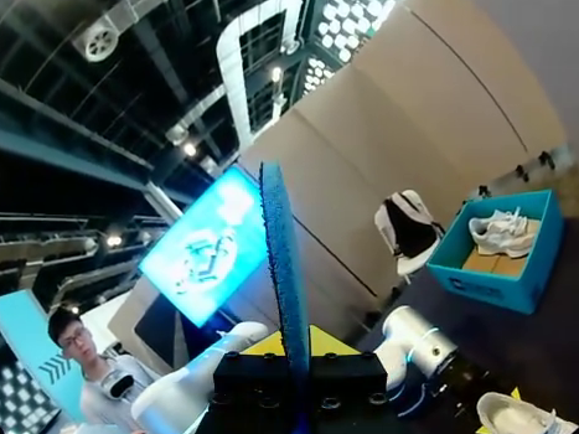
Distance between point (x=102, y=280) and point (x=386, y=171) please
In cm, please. I'd say 759.2 centimeters.
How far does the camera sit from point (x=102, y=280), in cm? Approximately 592.0 centimeters.
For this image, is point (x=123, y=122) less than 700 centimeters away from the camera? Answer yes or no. Yes.
